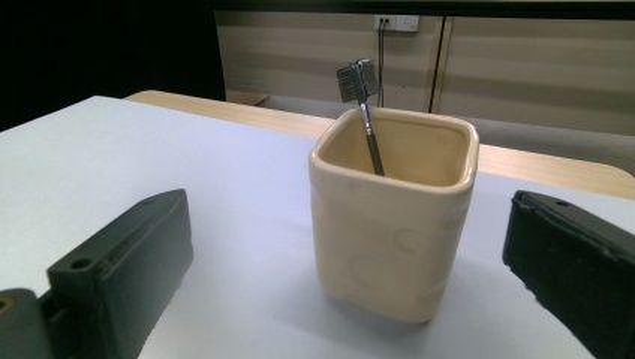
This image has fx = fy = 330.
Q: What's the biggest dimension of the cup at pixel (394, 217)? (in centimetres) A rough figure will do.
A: 13 cm
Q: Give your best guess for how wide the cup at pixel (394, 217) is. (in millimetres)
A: 78 mm
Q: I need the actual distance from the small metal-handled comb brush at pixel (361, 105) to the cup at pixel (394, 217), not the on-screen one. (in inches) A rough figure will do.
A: 3 in
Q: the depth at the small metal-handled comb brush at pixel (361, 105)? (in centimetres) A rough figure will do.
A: 21 cm
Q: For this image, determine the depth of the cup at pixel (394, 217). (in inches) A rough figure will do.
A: 6 in
